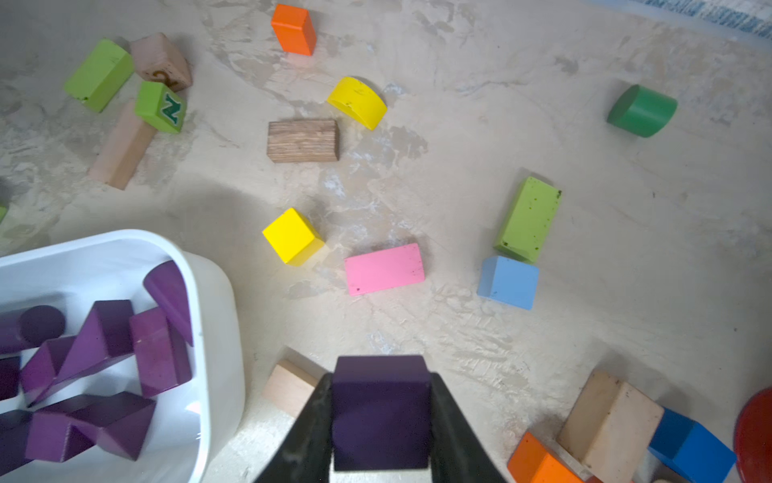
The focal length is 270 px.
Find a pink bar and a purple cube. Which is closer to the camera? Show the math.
Pink bar: at (387, 269), depth ≈ 21.6 cm
Purple cube: at (382, 386), depth ≈ 8.2 cm
Compare the depths: 8.2 < 21.6
Closer to the camera: purple cube
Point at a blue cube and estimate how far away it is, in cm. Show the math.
Pixel: (510, 277)
Opposite edges: (503, 302), (514, 260)
Apparent span = √((514 - 503)² + (302 - 260)²) = 43 px
True span ≈ 3.0 cm
Distance = focal length · true span / apparent span = 270 · 3.0 / 43 = 18.8 cm
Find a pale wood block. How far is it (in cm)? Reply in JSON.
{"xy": [612, 421], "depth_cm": 17.9}
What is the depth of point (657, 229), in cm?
22.9
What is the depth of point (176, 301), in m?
0.204
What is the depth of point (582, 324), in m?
0.218
